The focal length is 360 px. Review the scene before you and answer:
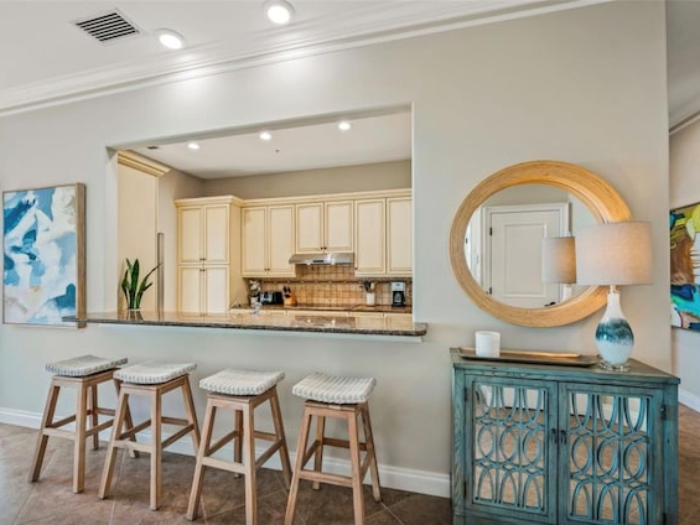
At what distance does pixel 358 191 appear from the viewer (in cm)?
502

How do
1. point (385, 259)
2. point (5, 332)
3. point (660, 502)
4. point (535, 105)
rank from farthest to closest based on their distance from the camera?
point (385, 259)
point (5, 332)
point (535, 105)
point (660, 502)

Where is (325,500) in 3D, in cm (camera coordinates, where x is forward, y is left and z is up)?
(209, 15, -138)

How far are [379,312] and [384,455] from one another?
2.19m

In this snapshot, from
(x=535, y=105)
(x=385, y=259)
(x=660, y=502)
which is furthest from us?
(x=385, y=259)

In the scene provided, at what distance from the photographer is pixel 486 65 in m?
2.11

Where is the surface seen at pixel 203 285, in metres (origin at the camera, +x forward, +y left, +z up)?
(5.03, 2.05, -0.32)

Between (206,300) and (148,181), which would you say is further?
(206,300)

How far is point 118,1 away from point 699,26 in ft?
11.5

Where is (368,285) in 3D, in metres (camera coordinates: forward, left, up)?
(4.97, -0.25, -0.32)

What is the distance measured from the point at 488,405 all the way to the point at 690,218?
125 inches

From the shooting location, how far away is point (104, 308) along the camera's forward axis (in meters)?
2.82

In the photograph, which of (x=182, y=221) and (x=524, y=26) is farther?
(x=182, y=221)

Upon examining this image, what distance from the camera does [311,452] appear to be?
195 centimetres

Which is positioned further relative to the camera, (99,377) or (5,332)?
(5,332)

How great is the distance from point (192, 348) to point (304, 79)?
2024 millimetres

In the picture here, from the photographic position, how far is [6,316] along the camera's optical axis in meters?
3.06

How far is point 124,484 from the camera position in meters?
2.24

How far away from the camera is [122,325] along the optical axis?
255 cm

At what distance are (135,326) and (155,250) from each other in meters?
0.96

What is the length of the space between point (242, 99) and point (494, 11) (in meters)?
1.66

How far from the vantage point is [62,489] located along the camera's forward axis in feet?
7.13

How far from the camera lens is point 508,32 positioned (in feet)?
6.82
